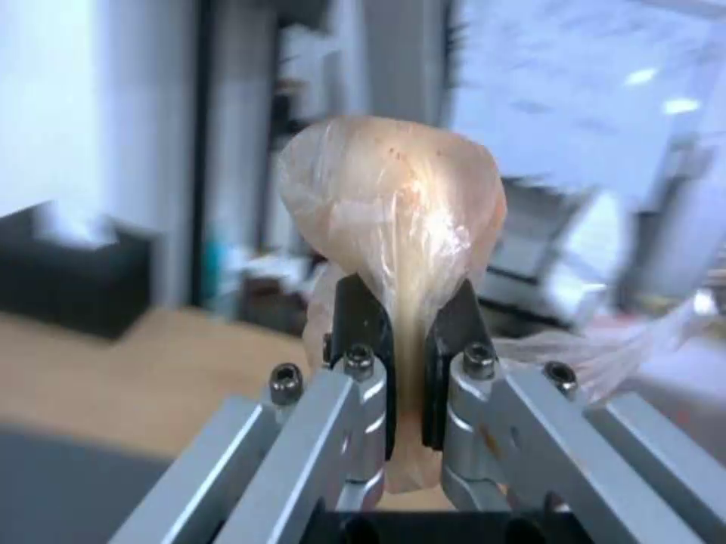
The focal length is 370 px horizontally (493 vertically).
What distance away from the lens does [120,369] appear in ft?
1.629

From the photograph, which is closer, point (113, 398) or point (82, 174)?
point (113, 398)

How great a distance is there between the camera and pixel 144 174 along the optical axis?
2.150 feet

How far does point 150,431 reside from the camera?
1.431 feet

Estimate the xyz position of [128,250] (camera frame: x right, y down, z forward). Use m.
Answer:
(-0.349, -0.020, 0.540)

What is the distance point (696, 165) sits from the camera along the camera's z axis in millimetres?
2517

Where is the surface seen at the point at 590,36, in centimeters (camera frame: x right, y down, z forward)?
(142.8, -109.8, 230.1)

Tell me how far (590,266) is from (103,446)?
2.135 m

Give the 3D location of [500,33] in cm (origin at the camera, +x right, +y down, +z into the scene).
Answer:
(86.6, -112.2, 232.5)

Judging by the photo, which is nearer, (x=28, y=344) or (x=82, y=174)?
(x=28, y=344)

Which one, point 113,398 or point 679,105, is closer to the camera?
point 113,398

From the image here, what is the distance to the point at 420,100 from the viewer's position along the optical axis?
5.137 ft

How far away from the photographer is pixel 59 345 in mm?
503

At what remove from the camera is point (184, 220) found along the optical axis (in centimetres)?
81.0

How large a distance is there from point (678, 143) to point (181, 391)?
10.494 ft

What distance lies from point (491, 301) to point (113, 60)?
2.823 metres

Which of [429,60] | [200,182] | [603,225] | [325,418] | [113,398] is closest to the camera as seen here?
[325,418]

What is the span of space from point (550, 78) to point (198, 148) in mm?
2360

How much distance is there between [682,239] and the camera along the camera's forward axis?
2658 mm

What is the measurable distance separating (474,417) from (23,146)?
80.3cm

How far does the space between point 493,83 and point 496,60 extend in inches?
4.23

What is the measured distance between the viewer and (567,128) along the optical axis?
2473 mm

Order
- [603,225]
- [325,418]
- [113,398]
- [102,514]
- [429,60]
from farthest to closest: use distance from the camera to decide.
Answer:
[603,225] → [429,60] → [113,398] → [102,514] → [325,418]
